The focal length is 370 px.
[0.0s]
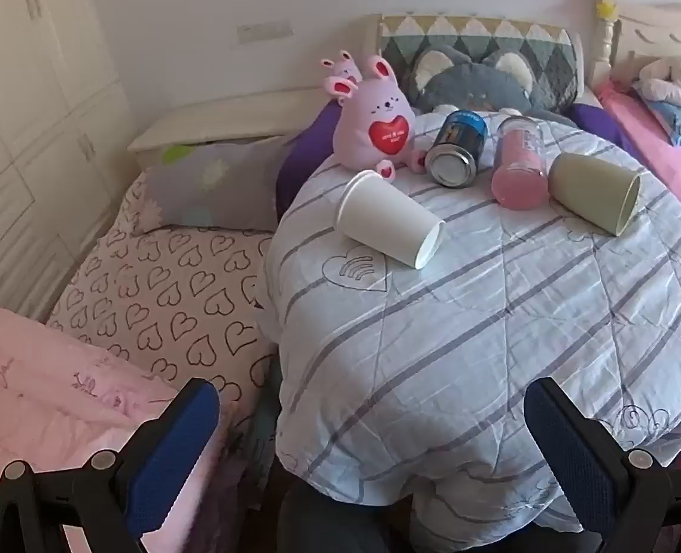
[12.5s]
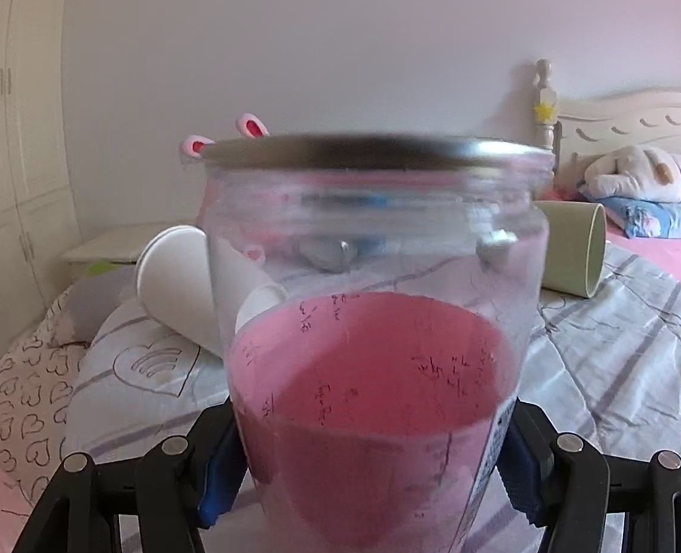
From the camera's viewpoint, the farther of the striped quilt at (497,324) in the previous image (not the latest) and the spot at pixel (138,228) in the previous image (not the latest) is the spot at pixel (138,228) in the previous image (not the latest).
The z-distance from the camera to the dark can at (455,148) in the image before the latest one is 15.6 inches.
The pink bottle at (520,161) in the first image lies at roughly 14.1 inches from the camera.
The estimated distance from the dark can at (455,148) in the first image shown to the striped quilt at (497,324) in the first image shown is 8.5 inches.
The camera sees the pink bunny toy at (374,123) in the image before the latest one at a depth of 16.9 inches.
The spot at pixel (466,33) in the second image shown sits 40.7 inches from the camera.
